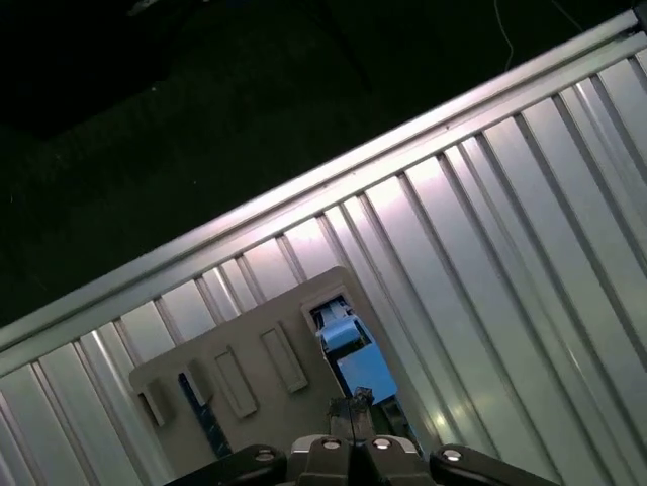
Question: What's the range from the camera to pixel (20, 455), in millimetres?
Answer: ~337 mm.

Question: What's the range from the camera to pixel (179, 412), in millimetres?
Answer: ~332 mm.

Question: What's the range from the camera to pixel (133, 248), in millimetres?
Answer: ~1154 mm.

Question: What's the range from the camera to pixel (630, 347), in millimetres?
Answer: ~350 mm.

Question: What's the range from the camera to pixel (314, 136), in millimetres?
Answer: ~1169 mm.

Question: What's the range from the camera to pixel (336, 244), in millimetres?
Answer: ~350 mm.

